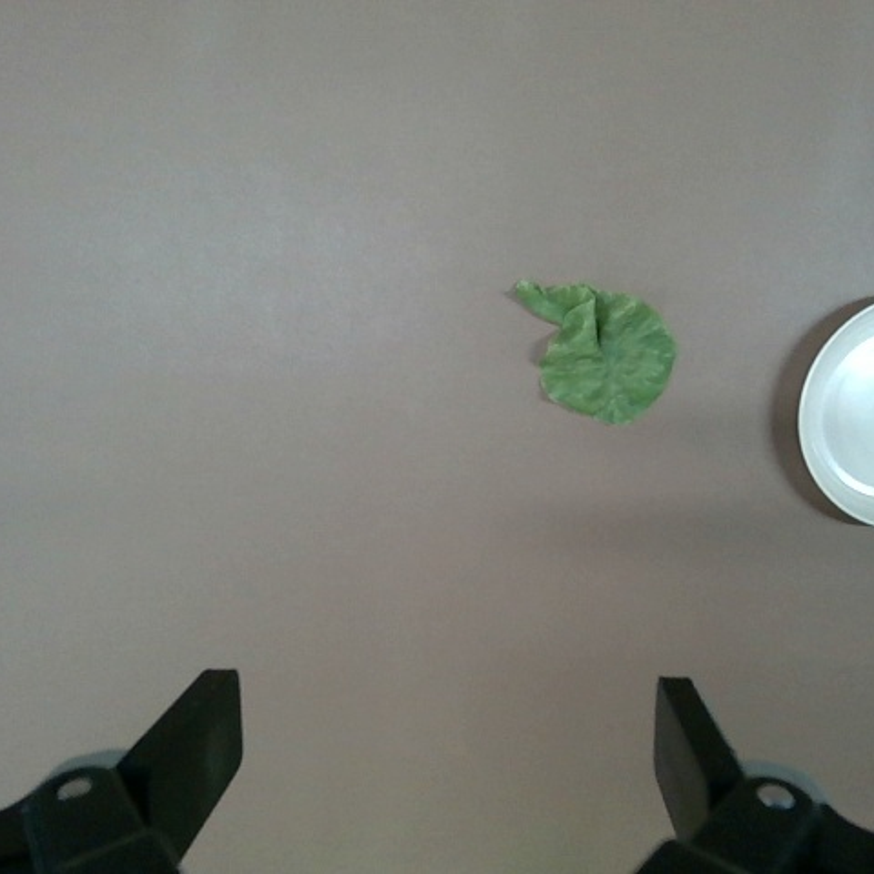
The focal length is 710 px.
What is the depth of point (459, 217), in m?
0.575
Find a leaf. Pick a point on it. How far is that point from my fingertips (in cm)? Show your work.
Where the fingertips would meet: pixel (449, 711), depth ≈ 16.4 cm
Leaf: pixel (607, 365), depth ≈ 58.5 cm
Ahead = object depth - fingertip depth = 58.5 - 16.4 = 42.1 cm
Right of the fingertips ≈ 10.4 cm
Down from the fingertips ≈ -12.8 cm
Straight-line distance = √(ahead² + right² + down²) = √(42.1² + 10.4² + (-12.8)²) = 45.2 cm
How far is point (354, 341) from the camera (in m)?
0.590
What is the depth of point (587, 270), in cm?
58.1
